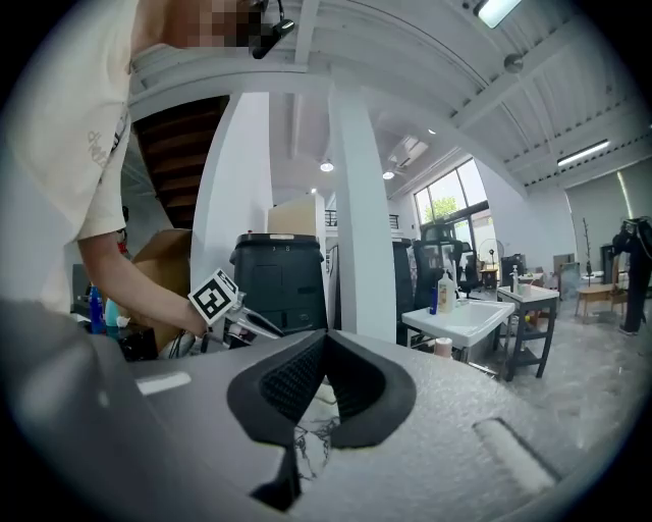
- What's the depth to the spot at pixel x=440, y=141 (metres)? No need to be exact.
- 3.8 metres
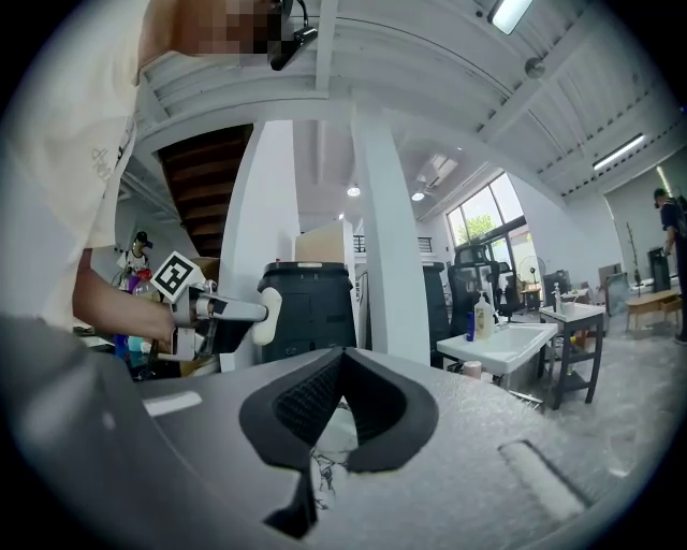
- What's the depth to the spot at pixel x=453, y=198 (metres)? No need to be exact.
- 5.4 metres
